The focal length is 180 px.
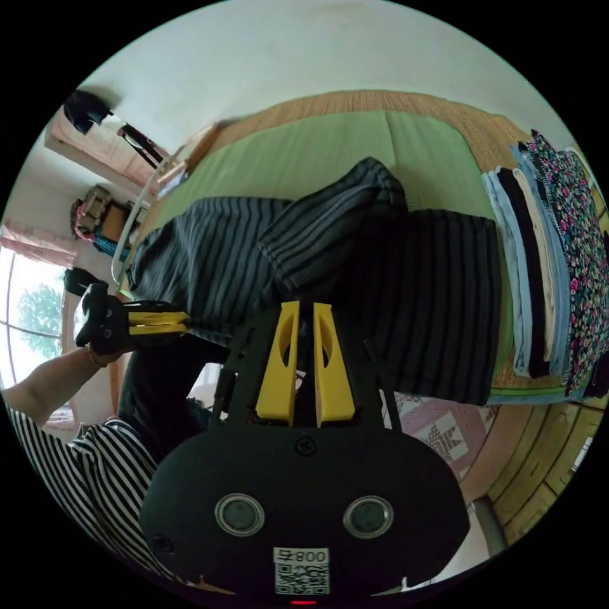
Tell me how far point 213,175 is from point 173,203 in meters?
0.25

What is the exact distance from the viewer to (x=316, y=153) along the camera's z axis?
32.9 cm

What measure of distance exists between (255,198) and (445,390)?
42.3 cm

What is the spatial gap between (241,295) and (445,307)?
0.31 meters

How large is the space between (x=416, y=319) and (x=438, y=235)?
0.423ft

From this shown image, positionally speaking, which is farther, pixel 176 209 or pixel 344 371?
pixel 176 209

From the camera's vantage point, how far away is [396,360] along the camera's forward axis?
7.96 inches

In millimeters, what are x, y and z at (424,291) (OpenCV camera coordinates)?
(153, -23, 204)

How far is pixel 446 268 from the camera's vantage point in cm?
19.6

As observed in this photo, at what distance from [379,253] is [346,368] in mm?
204

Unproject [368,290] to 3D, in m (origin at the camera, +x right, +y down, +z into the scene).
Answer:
(0.082, -0.024, 0.230)

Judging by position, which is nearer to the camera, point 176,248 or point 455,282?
point 455,282

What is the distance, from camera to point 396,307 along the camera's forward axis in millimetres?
214

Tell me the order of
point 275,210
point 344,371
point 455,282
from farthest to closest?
point 275,210 > point 455,282 > point 344,371

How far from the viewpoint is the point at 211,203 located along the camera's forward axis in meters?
0.34

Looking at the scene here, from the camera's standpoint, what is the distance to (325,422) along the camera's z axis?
0.06 m

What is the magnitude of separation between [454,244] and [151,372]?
0.65 meters

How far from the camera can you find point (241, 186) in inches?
14.98

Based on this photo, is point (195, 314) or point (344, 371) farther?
point (195, 314)

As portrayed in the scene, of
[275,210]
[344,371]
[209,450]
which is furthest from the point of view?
[275,210]

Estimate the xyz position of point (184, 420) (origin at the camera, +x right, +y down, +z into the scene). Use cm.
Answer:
(-28.6, 25.9, 30.9)

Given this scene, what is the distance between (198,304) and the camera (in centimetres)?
32.3

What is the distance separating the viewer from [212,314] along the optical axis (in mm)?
310
